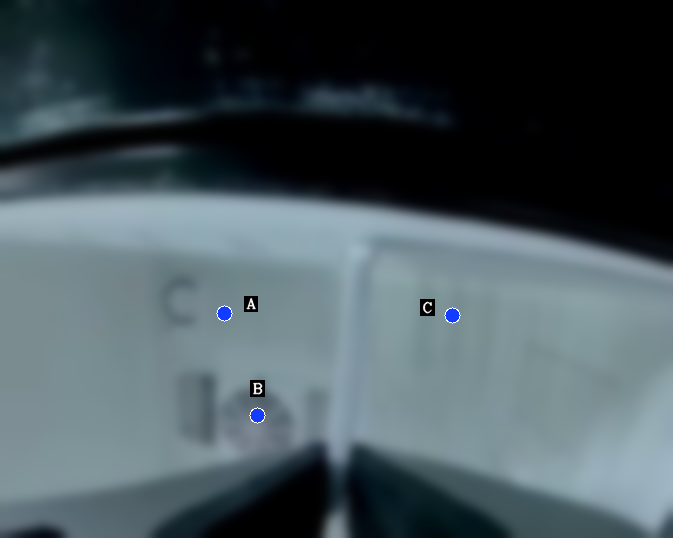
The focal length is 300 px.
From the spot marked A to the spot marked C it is 22.1 centimeters.
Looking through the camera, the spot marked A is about 28.7 centimeters away.
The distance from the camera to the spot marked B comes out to 28.3 centimeters.
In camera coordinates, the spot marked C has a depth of 26.3 centimeters.
